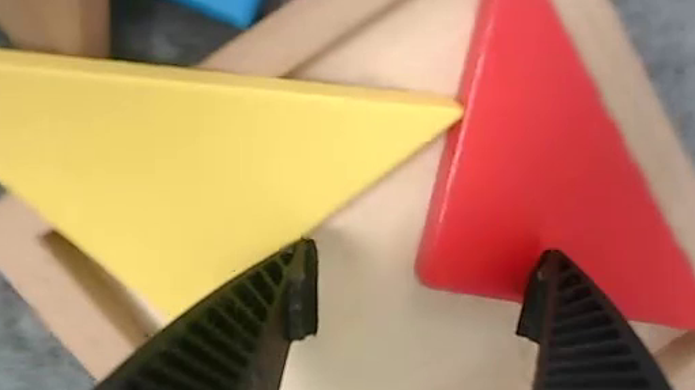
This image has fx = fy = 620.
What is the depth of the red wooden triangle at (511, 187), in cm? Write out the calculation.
Real size ≈ 4.4 cm
Endpoints: (424, 234), (617, 132)
Size in pixels = √((617 − 424)² + (234 − 132)²) = 218 px
Distance = focal length × real size / size in pixels = 620 × 4.4 / 218 = 12.5 cm
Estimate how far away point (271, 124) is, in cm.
11.1
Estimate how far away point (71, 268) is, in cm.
11.9
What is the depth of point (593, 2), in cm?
12.1
